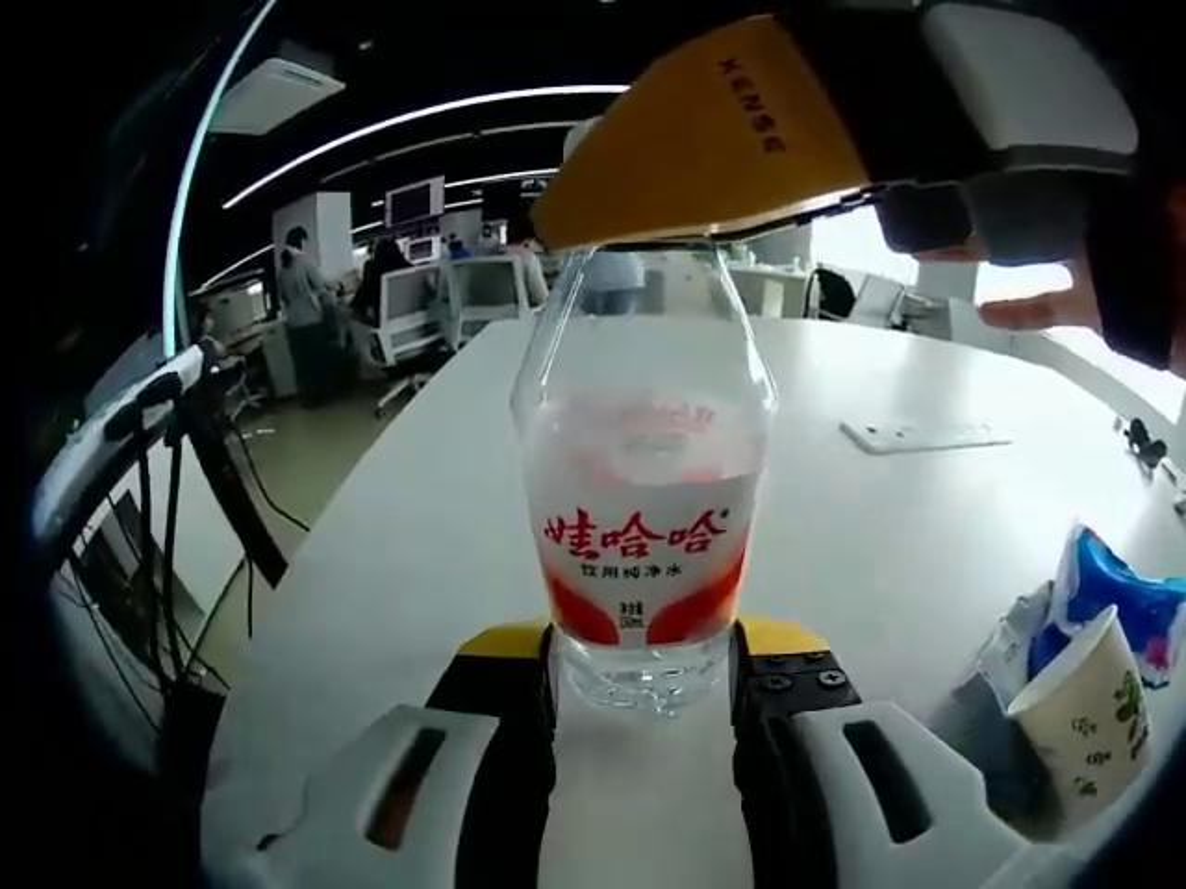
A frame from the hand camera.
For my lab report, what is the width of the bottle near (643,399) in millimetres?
I'd say 46 millimetres.
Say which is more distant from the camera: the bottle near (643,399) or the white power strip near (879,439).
The white power strip lies farther out.
